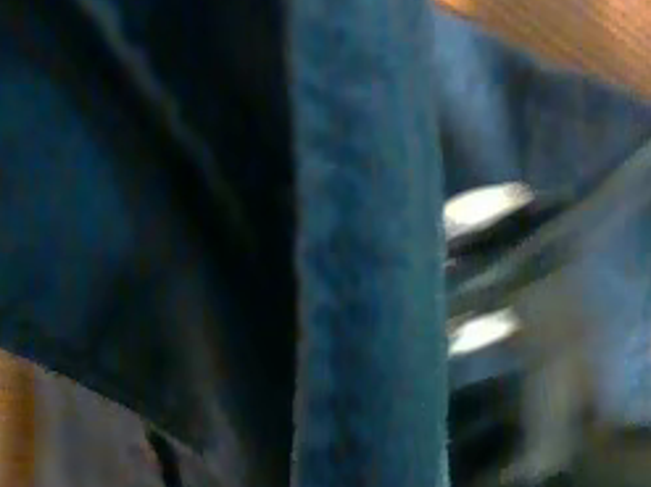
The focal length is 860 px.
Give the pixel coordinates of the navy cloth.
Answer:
(322, 227)

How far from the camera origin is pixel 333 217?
3.33 inches

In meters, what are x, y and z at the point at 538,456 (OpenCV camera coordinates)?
(0.059, 0.059, 0.228)

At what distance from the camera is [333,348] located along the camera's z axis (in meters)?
0.084

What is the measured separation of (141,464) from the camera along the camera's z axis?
26.7 cm

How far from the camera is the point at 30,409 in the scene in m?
0.264

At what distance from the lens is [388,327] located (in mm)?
85

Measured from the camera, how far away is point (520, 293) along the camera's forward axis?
0.233 m

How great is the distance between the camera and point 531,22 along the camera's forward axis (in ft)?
1.198

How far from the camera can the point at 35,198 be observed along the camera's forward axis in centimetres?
24.4

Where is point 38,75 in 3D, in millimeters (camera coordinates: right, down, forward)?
(-79, -46, 246)
